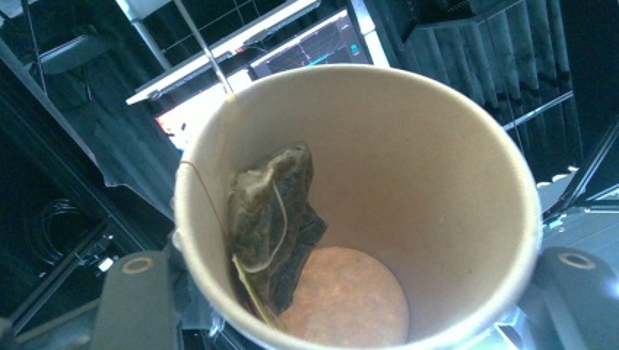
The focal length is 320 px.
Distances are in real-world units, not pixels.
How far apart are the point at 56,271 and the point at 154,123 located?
1.307 metres

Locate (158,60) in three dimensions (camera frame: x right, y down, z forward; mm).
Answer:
(-829, -641, 1747)

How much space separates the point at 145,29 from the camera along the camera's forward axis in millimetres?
1670

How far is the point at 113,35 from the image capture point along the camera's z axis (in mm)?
1789

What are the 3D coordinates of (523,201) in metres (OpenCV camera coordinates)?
(0.048, 0.006, 0.070)

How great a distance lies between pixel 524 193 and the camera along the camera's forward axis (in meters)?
0.070

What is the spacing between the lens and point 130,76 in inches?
74.46

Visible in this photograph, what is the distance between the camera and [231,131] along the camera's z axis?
90 mm

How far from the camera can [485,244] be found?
0.083 metres

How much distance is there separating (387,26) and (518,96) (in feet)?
3.676

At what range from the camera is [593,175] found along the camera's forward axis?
147.2 cm

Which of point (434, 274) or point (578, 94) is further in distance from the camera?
point (578, 94)

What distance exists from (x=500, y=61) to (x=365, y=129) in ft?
8.200

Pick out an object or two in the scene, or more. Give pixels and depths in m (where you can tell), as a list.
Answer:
- paper cup [438,168]: 0.098 m
- wet tea bag [270,219]

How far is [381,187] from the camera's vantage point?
13.0 cm

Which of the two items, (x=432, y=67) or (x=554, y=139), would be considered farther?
(x=554, y=139)

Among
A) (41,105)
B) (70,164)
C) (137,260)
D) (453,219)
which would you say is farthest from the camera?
(70,164)

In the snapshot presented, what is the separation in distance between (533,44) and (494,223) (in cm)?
264.5
